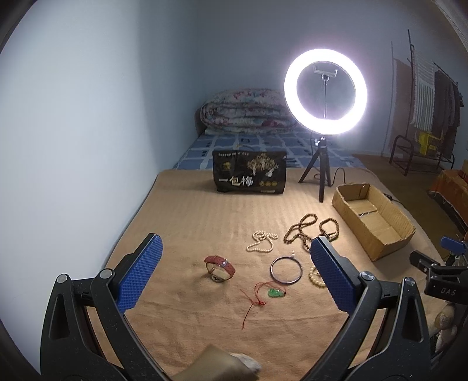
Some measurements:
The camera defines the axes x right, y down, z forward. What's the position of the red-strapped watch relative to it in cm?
-1.8, 15.6, 30.9

